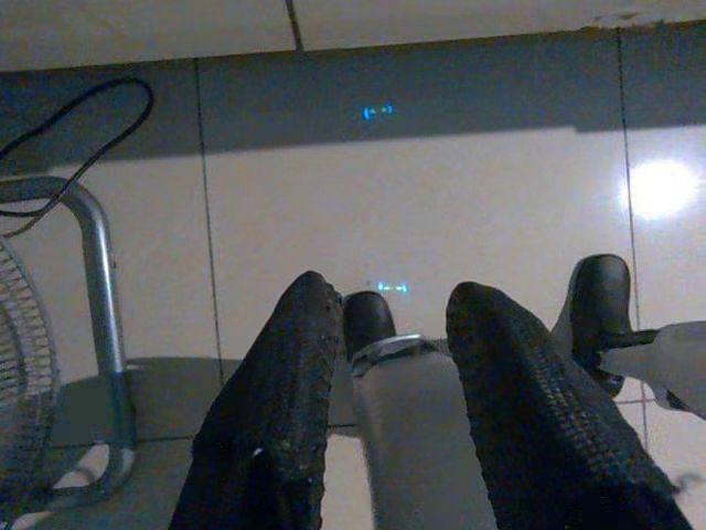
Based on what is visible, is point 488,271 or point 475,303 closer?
point 475,303

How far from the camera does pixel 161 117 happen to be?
0.597m

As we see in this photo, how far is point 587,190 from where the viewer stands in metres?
0.607

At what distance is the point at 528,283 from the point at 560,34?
0.339m

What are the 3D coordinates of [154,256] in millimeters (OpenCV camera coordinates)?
(-270, -10, 600)

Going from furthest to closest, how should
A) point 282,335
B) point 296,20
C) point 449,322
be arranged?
1. point 296,20
2. point 449,322
3. point 282,335

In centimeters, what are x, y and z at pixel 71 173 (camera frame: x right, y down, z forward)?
(-37.1, -11.7, 58.0)

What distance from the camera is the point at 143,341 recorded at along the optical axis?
23.55 inches

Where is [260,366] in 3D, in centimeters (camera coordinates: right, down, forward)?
(-1.5, 1.6, 7.0)

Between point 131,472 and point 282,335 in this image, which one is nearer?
point 282,335

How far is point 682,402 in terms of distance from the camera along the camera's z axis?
0.434 m

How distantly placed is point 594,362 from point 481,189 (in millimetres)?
268

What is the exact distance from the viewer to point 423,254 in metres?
0.609

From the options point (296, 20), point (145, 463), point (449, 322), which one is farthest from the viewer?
point (145, 463)

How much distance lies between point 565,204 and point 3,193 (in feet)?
2.404

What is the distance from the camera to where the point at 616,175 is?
0.603m

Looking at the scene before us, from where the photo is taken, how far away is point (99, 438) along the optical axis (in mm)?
584

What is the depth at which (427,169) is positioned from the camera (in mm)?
606

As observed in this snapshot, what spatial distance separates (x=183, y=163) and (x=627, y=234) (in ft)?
1.998

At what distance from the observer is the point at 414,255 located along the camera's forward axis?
60.9 cm

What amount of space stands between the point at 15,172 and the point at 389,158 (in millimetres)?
486

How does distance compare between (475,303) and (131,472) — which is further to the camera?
(131,472)

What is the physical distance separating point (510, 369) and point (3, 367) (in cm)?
69.9
